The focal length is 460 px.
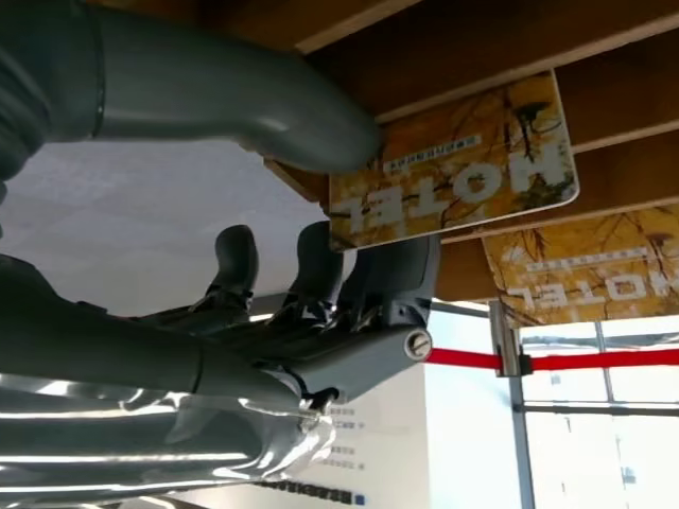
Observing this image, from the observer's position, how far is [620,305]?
10.5 cm

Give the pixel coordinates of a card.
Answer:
(451, 159)

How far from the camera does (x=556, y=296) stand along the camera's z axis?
0.368 feet

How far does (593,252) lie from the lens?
0.108 m

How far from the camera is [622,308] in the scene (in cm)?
10.5

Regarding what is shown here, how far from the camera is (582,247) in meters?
0.109

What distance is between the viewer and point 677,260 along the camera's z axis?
10.0cm

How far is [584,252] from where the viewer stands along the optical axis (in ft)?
0.356
